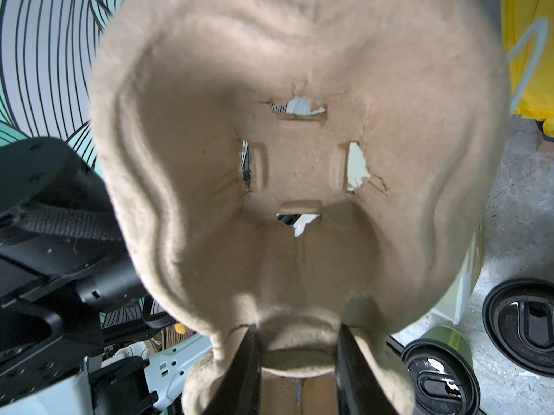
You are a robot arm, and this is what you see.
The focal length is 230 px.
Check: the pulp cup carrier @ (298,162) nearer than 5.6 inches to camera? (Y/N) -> Y
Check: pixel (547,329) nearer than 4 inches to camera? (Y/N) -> N
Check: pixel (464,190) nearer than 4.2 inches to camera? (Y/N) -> Y
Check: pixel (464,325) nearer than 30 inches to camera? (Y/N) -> Y
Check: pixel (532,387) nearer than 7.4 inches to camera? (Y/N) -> N
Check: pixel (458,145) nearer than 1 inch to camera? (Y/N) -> N
